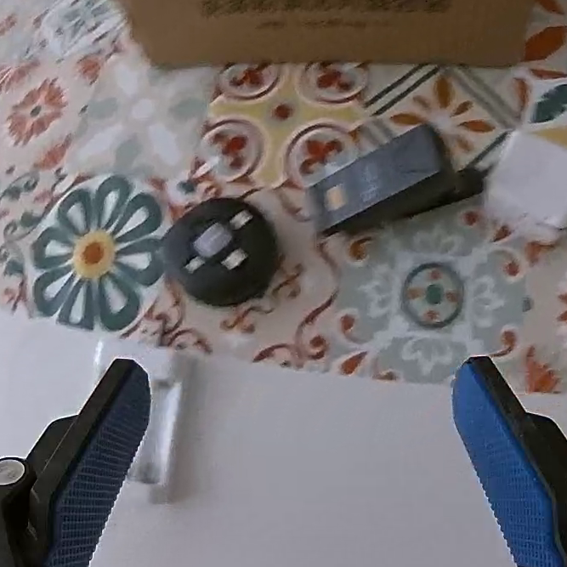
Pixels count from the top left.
(1) Swinging the camera left or right would put the white cube charger located at (536, 178) farther from the centre of view. Which is it?
Solution: left
(2) Which side of the image has the white battery holder located at (167, 429) in it, left or right?
Solution: left
(3) If this shot were displayed unmirrored, unlike a selfie preview, is the white cube charger located at (536, 178) on the right or left of the round black adapter?
Solution: right
(4) Starting above the black rectangular charger located at (392, 178), does the gripper need to move right in the image to reach the round black adapter?
Solution: no
(5) Which way should the camera turn, left or right, for the white battery holder located at (167, 429) to still be visible after whatever is at the centre of the current view has left the frame?
Solution: left
